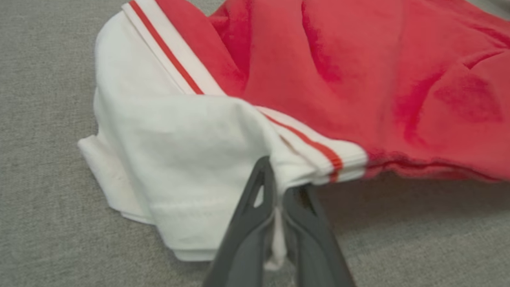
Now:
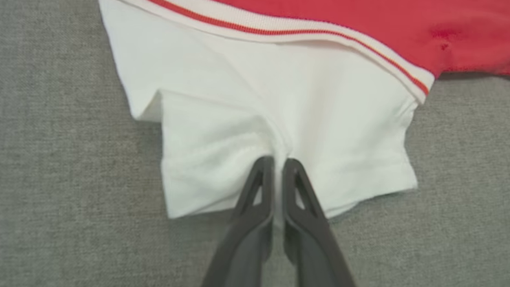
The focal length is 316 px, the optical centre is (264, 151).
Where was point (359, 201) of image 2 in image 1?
out of view
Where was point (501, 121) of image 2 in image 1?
out of view
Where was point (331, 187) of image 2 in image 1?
out of view
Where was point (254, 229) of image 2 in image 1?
on the gripper
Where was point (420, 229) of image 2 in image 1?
out of view
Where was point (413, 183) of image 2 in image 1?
out of view
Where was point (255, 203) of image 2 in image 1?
on the gripper
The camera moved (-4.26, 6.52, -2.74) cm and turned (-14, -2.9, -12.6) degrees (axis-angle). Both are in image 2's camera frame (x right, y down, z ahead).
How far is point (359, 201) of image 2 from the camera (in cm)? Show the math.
In image 1: out of view, so can't triangulate
Estimated depth ≈ 13.9 cm
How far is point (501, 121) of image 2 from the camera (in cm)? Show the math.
In image 1: out of view, so can't triangulate
Estimated depth ≈ 17.3 cm
